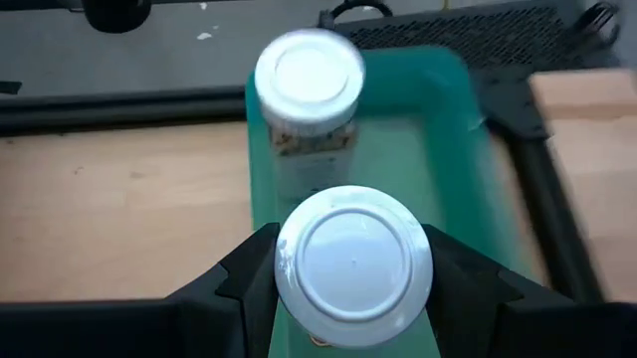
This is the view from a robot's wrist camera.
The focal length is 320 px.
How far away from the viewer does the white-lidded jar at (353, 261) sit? Depth: 3.4 in.
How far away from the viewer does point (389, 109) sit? Depth: 9.4 in.
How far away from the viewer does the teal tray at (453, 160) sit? Depth: 8.0 in.
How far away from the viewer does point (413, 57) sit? Depth: 7.7 in.
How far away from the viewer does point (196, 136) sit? Depth: 9.6 in.
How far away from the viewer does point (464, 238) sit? Depth: 7.7 in.
